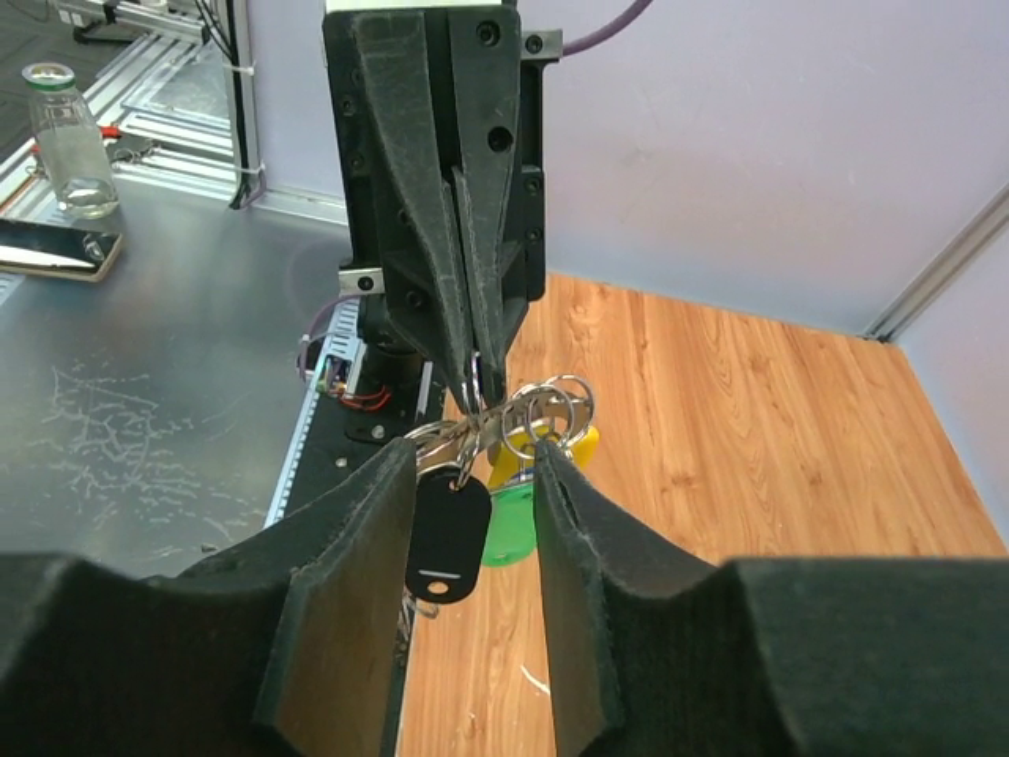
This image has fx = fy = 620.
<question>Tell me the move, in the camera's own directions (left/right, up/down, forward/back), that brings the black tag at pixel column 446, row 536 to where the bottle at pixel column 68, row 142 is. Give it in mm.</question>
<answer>left 488 mm, up 315 mm, forward 537 mm</answer>
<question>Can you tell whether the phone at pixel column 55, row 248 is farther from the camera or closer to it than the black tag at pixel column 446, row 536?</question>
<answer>farther</answer>
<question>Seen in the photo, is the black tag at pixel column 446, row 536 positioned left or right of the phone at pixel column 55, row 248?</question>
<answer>right</answer>
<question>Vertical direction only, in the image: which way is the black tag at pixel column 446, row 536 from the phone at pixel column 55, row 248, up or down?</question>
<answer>down</answer>
